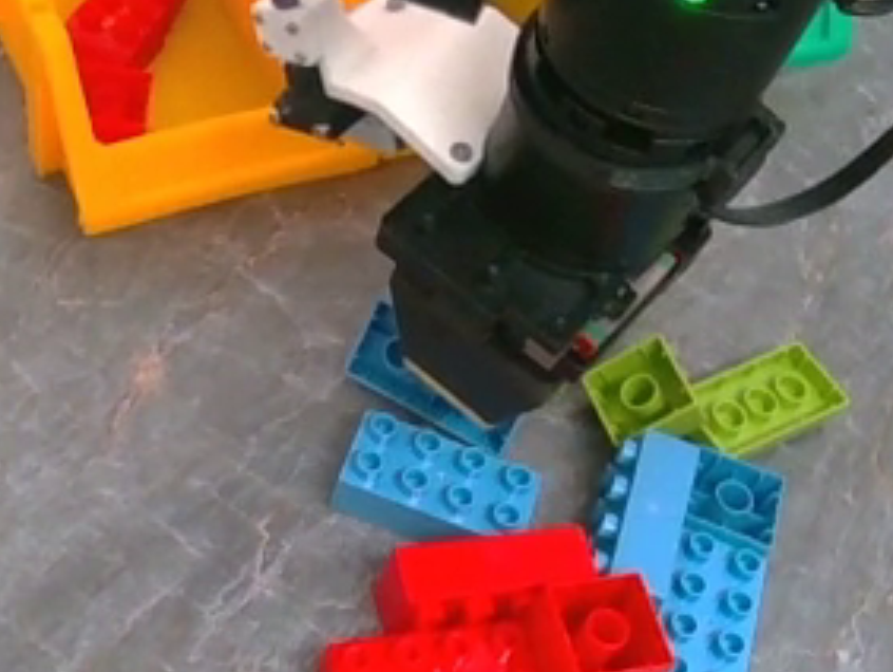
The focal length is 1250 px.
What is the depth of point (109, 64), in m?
0.484
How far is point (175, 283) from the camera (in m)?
0.470
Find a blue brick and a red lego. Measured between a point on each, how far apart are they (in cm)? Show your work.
Blue brick: at (416, 483), depth: about 41.2 cm
Red lego: at (517, 664), depth: about 38.3 cm
Difference in the image plane: about 6.2 cm
Depth difference = 41.2 - 38.3 = 2.9 cm
Total distance = sqrt(difference in the image plane^2 + depth difference^2) = sqrt(6.2^2 + 2.9^2) = 6.8 cm
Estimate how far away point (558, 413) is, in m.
0.462
